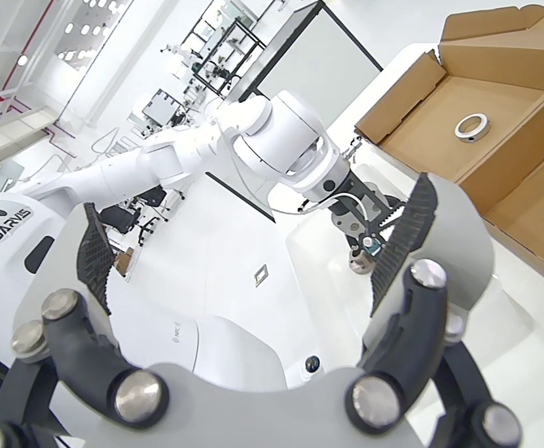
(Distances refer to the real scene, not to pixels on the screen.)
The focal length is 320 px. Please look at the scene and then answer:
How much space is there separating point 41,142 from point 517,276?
696.9cm

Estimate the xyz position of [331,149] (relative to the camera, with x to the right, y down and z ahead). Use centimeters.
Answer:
(7.0, -9.1, 38.2)

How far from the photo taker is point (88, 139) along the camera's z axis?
5.610 meters

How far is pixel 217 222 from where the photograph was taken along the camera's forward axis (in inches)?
132.92

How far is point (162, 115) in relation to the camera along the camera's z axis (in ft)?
17.205

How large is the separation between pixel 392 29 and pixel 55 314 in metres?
3.251

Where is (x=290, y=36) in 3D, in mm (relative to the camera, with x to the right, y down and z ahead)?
(54, -619, 975)

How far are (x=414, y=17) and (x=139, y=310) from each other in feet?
9.767

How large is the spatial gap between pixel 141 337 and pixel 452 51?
2.375ft

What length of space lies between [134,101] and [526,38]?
6.228 metres

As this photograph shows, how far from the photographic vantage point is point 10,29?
4.317m

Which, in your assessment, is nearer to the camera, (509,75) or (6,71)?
(509,75)

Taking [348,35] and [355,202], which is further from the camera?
[348,35]

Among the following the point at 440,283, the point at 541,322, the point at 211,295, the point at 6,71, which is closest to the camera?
the point at 440,283

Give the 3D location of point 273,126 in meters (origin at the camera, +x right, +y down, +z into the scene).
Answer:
(-0.002, -0.113, 0.358)

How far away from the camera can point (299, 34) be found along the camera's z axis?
38.41 inches

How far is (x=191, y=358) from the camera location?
48.8 cm

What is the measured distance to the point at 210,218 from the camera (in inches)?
140.84

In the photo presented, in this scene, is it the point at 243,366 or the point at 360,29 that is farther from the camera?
the point at 360,29

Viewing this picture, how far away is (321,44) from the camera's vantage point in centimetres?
101.3

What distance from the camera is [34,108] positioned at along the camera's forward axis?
212.65 inches

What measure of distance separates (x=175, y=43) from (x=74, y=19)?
68.96 inches

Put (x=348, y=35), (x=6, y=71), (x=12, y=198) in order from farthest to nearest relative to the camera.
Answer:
(x=6, y=71), (x=348, y=35), (x=12, y=198)
